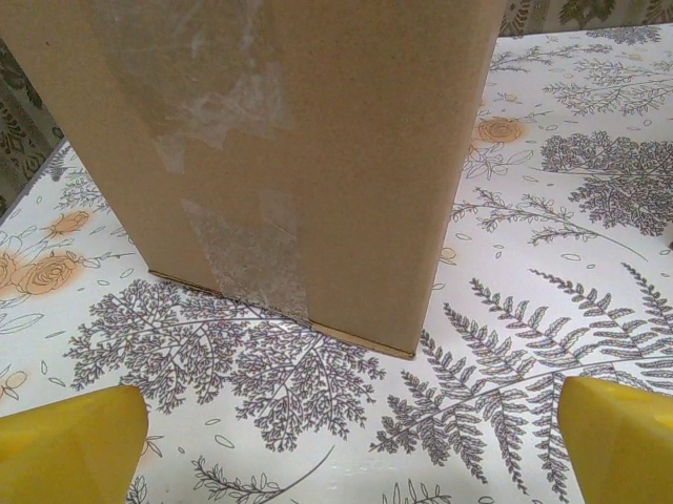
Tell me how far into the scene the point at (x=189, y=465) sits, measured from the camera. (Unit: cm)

15.1 cm.

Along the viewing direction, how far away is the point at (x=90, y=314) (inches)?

Estimated at 7.9 in.

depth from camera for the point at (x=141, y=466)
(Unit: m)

Somewhere near 0.152 m.

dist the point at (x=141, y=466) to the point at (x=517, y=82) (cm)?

33.7 cm or so.

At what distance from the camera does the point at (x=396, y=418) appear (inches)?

I'd say 6.1 in.

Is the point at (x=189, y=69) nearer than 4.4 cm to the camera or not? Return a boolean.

False

